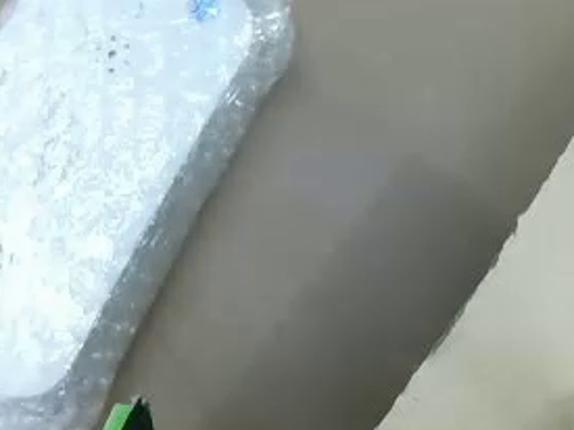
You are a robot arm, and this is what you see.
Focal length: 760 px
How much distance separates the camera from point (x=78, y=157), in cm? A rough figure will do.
20 cm
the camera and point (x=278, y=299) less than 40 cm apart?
Yep
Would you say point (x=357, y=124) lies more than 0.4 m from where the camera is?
Nope
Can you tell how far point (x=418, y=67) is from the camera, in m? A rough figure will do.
0.27 m
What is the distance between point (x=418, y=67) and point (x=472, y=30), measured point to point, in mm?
27 mm
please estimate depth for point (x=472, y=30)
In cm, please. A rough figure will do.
27 cm
